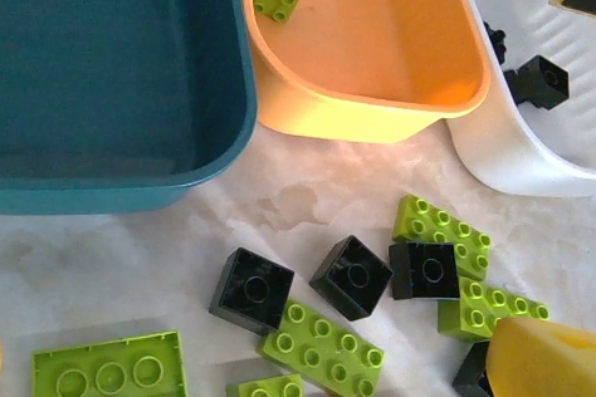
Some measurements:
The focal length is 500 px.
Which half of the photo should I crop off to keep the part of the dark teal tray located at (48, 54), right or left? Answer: right
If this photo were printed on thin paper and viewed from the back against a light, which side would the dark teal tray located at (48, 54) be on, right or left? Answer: right
